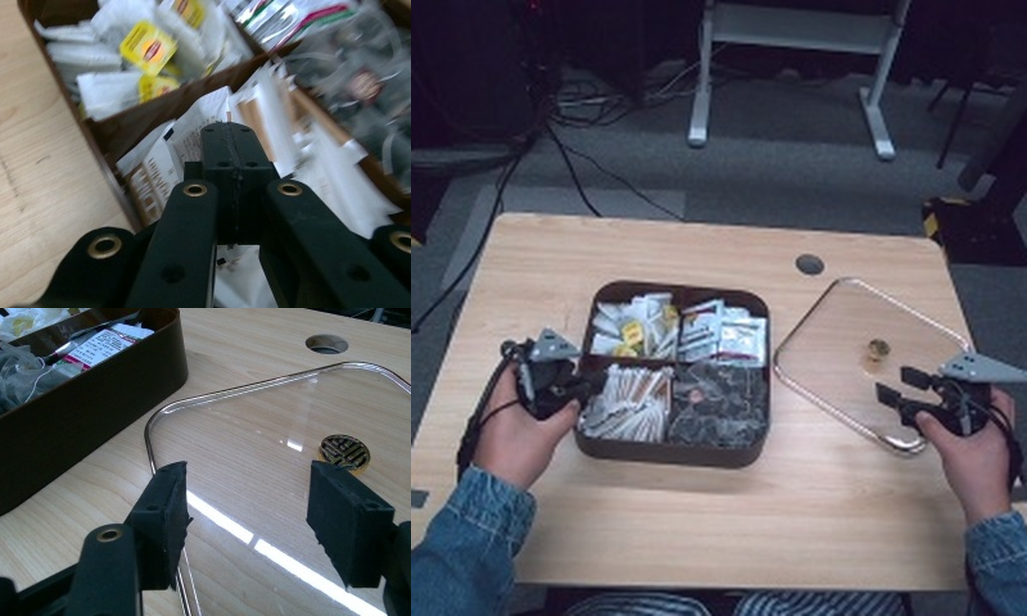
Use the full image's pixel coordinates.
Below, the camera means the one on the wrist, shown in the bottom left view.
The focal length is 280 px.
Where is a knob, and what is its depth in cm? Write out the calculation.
Location: (344, 449)
Endpoints: (320, 442), (369, 462)
Span in the image = sqrt((369 - 320)^2 + (462 - 442)^2) = 53 px
Actual span ≈ 3.3 cm
Distance = focal length * actual span / span in the image = 280 * 3.3 / 53 = 17.4 cm
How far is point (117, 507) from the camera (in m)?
0.198
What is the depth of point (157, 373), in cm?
25.1
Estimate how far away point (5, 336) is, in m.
0.267
